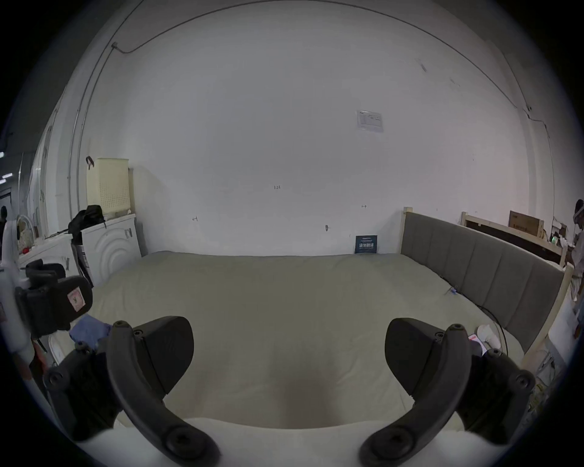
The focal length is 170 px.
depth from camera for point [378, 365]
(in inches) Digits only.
13.2
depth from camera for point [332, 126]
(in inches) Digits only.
39.9
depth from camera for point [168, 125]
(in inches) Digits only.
38.2
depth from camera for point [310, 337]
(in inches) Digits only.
18.5
